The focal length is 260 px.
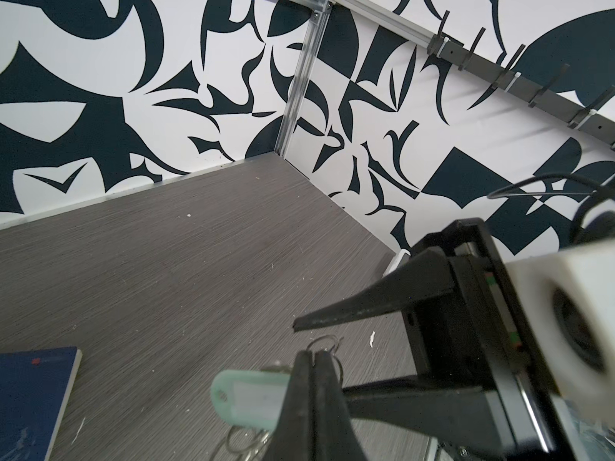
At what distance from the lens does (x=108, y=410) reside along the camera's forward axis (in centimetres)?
32.7

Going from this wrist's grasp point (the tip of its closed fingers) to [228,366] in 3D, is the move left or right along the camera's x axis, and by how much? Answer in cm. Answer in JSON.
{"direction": "left", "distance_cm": 12.0}

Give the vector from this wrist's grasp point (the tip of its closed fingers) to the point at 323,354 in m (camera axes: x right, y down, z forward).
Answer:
(0.005, -0.008, -0.007)

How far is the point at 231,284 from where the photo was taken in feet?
1.630

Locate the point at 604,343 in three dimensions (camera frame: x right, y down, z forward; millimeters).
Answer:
(72, 26, 63)

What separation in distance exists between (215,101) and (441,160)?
22.97 inches

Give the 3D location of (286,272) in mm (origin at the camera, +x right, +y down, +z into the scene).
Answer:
(-45, 84, 561)

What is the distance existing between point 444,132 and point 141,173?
0.725 m

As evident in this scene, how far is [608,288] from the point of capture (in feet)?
0.202

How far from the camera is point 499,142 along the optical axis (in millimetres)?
568

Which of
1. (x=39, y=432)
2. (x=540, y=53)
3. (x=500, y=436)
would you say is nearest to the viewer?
(x=500, y=436)

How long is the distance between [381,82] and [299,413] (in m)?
0.755

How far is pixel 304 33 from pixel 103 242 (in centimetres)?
68.4

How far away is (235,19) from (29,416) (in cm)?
67.2

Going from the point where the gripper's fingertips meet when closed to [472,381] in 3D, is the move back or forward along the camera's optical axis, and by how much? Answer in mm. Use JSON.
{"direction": "forward", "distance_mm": 21}

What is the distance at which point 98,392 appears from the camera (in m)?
0.335

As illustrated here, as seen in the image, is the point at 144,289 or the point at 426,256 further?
the point at 144,289

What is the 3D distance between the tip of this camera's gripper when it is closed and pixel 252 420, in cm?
5.3

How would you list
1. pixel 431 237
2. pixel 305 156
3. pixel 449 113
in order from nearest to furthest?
pixel 431 237 → pixel 449 113 → pixel 305 156

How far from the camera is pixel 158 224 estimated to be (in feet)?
1.736

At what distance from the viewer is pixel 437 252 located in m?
0.128

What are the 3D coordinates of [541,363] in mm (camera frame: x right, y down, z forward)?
(98, 52, 109)

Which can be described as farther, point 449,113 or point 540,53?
point 449,113

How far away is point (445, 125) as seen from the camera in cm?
61.8

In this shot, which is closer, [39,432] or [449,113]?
[39,432]

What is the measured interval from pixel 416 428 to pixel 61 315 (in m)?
0.475

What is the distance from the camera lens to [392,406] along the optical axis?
10.8 cm
